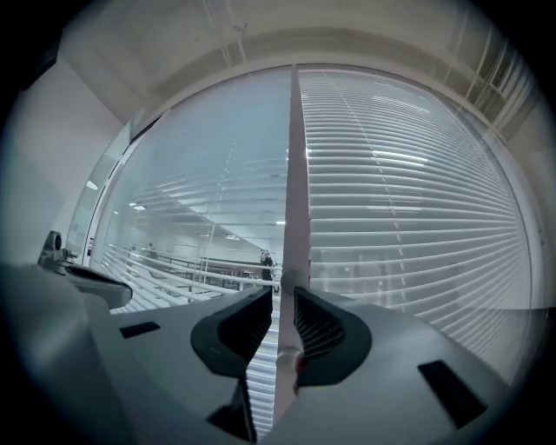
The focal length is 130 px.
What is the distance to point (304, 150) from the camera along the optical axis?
0.682ft

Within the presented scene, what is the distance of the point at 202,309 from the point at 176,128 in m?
0.719

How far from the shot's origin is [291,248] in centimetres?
15.6

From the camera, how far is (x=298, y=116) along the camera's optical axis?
9.86 inches

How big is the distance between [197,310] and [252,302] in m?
0.036

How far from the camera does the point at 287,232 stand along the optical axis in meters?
0.163

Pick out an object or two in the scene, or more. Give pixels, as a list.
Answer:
- knob (291, 281)

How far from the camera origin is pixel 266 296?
98mm

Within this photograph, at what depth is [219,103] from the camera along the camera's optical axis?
0.418 meters

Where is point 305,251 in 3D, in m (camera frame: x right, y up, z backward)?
(0.031, -0.037, -0.151)

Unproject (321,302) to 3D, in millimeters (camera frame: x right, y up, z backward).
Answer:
(27, -53, -76)

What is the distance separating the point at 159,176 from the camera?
0.318 m

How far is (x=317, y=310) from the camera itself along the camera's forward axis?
0.243 ft
